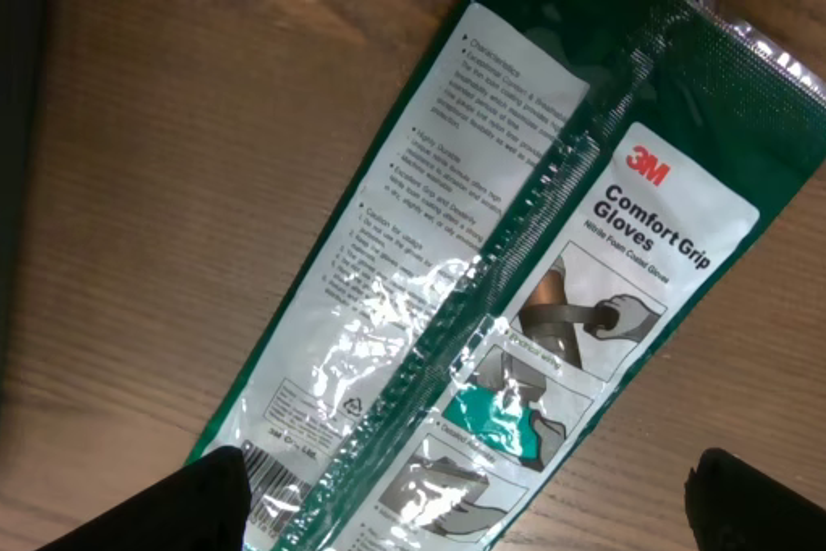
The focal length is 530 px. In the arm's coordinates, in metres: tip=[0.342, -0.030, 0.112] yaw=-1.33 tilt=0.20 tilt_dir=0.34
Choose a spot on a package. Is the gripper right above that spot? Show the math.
Package: at (610, 131)
Spot straight below the gripper: (468, 312)
Gap right in the image: about 0.048 m
Gap up in the image: about 0.065 m
Image right, in the arm's axes = (cos(yaw), sin(yaw)) = (cos(-1.33), sin(-1.33)) = (0.238, -0.971)
Image up, in the arm's axes = (-sin(yaw), cos(yaw)) = (0.971, 0.238)
Move = gap right * image right + gap up * image up = 0.048 * (0.238, -0.971) + 0.065 * (0.971, 0.238) = (0.075, -0.031) m
New position = tip + move = (0.342, -0.030) + (0.075, -0.031) = (0.417, -0.061) m
Length of the move = sqrt(0.075^2 + (-0.031)^2) = 0.081 m
Lined up (within 0.02 m)? 0.081 >= 0.02, so no
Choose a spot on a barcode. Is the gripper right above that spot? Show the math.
Barcode: at (278, 490)
Spot straight below the gripper: (468, 312)
Gap right in the image: about -0.079 m
Gap up in the image: about -0.084 m
Image right, in the arm's axes = (cos(yaw), sin(yaw)) = (cos(-1.33), sin(-1.33)) = (0.238, -0.971)
Image up, in the arm's axes = (-sin(yaw), cos(yaw)) = (0.971, 0.238)
Move = gap right * image right + gap up * image up = -0.079 * (0.238, -0.971) + (-0.084) * (0.971, 0.238) = (-0.100, 0.057) m
New position = tip + move = (0.342, -0.030) + (-0.100, 0.057) = (0.242, 0.027) m
Length of the move = sqrt((-0.100)^2 + 0.057^2) = 0.115 m
Lined up (within 0.02 m)? 0.115 >= 0.02, so no
